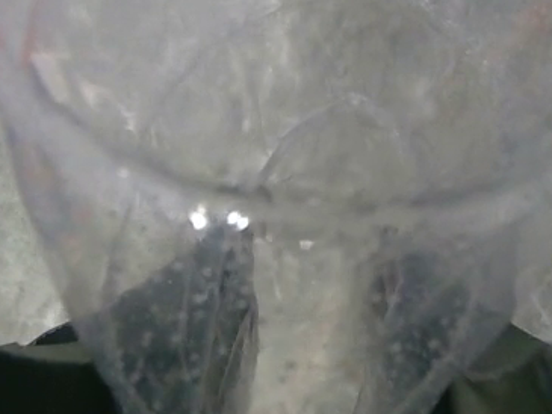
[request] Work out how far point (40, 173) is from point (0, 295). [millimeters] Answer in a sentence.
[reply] Point (0, 295) lies at a distance from point (40, 173) of about 57 mm.
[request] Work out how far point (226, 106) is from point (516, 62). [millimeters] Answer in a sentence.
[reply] Point (516, 62) lies at a distance from point (226, 106) of about 130 mm.
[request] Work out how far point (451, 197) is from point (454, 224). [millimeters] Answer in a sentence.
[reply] Point (454, 224) lies at a distance from point (451, 197) of about 11 mm.
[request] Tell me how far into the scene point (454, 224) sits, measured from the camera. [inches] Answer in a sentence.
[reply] Looking through the camera, point (454, 224) is about 9.5 in away.
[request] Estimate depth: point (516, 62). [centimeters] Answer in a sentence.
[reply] The camera sees point (516, 62) at a depth of 23.8 cm.
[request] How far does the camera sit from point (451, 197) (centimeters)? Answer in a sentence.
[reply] Point (451, 197) lies at roughly 24.1 cm from the camera.
